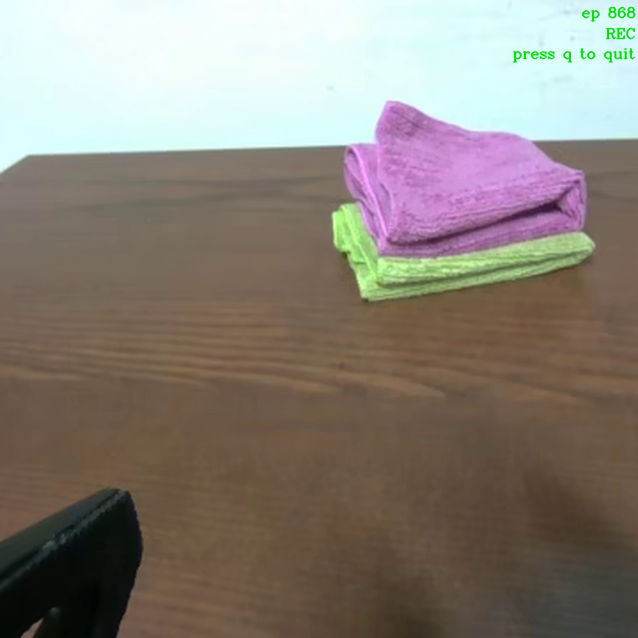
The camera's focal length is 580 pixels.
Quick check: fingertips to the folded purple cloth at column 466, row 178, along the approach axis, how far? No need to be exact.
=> 31 cm
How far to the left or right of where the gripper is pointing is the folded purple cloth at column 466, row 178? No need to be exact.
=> Right by 5 cm
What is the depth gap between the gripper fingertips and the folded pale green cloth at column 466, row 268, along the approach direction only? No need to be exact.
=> 28 cm
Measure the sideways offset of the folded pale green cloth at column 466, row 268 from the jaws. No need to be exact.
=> Right by 5 cm
